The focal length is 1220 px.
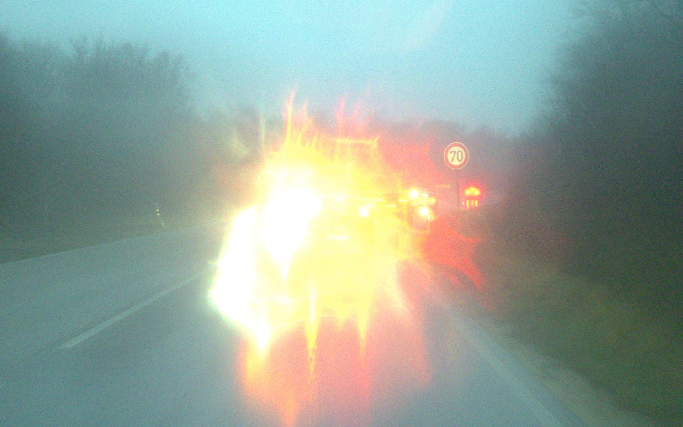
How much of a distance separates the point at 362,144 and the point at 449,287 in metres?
4.69

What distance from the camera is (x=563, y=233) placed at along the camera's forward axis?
3782 centimetres

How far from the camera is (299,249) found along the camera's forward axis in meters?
26.2

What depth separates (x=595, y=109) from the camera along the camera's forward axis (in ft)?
125

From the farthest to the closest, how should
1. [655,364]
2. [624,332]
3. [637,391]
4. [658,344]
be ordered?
[624,332], [658,344], [655,364], [637,391]

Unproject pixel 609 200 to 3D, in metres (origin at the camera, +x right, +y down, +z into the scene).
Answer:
(6.57, -0.20, 29.62)

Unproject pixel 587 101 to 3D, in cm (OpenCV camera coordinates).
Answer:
(772, -332, 3786)

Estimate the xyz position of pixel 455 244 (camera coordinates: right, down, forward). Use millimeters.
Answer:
(3259, 972, 34162)

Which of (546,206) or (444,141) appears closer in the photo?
(444,141)

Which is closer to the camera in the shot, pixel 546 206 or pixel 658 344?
pixel 658 344

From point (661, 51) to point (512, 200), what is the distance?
6.05 m

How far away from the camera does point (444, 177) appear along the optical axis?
34.2m

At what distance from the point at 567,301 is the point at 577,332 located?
346 centimetres

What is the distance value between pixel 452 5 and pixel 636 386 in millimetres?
25380

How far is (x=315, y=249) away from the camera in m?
26.2

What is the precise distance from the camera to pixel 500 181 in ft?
111

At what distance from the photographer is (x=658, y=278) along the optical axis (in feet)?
77.2

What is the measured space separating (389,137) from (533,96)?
13.6 feet

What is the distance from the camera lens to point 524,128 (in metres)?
33.9

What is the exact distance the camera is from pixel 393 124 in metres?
34.2

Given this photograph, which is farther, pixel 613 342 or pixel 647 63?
pixel 647 63

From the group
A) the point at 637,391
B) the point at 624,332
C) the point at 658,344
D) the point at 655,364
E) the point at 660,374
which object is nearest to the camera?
the point at 637,391

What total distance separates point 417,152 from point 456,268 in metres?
3.42
